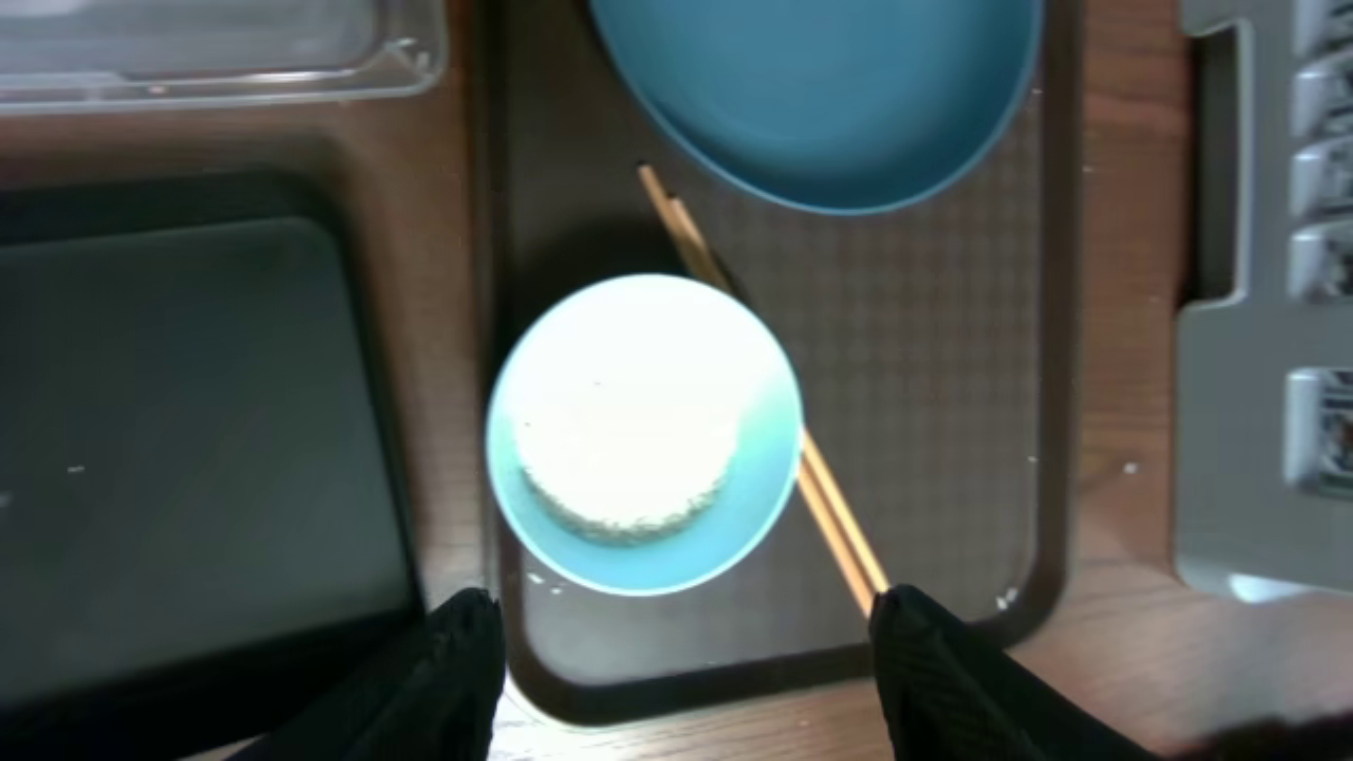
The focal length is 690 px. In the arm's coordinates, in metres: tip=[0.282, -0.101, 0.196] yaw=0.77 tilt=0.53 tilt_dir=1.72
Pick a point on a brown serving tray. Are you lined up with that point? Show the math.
Brown serving tray: pixel (914, 299)
Going straight down, the gripper lands at: (527, 450)
Gap right in the image: about 0.188 m
Gap up in the image: about 0.068 m
Image right, in the arm's axes = (cos(yaw), sin(yaw)) = (cos(0.77), sin(0.77)) = (0.718, 0.696)
Image up, in the arm's axes = (-sin(yaw), cos(yaw)) = (-0.696, 0.718)
Move = gap right * image right + gap up * image up = 0.188 * (0.718, 0.696) + 0.068 * (-0.696, 0.718) = (0.088, 0.180) m
Target = tip + move = (0.282, -0.101) + (0.088, 0.180) = (0.370, 0.079) m
Length of the move = sqrt(0.088^2 + 0.180^2) = 0.200 m
Lined up (within 0.02 m)? 0.200 >= 0.02, so no
